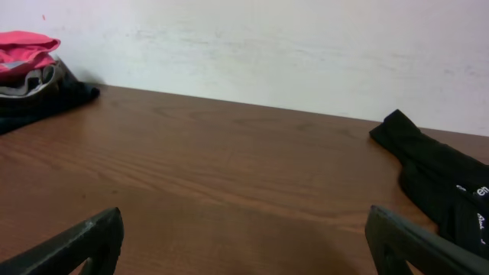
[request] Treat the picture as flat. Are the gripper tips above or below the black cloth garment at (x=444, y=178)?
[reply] In the picture, the gripper tips are below the black cloth garment at (x=444, y=178).
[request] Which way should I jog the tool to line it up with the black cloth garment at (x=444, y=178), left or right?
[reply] That's right.
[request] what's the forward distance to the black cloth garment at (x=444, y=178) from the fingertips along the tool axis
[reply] That'd be 24.4 cm.
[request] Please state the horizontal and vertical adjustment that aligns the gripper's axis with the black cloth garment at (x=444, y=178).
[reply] It's 30.6 cm to the right and 14.2 cm down in the gripper's frame.
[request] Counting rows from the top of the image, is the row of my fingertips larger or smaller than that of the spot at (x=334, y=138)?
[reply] The row number is larger for the fingertips.
